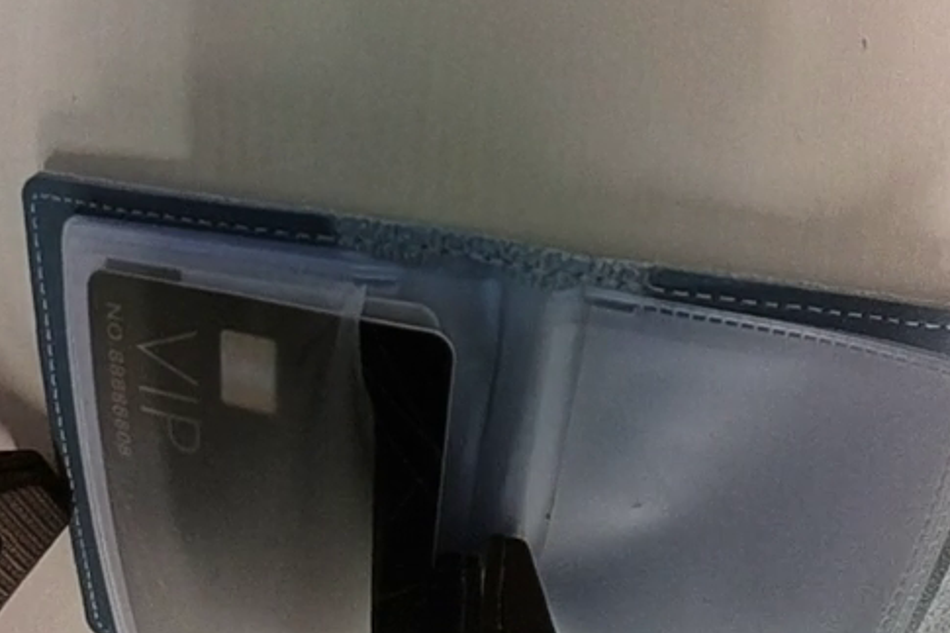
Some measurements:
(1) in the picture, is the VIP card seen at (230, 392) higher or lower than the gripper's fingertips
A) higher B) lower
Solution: A
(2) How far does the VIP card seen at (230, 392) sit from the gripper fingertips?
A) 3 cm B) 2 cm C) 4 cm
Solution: C
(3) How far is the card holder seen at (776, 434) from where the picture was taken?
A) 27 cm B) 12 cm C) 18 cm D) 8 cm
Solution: D
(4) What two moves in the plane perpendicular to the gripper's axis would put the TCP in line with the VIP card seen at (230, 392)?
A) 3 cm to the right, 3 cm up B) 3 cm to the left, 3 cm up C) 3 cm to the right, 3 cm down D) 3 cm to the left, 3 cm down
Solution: B
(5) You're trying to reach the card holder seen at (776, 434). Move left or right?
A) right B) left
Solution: A
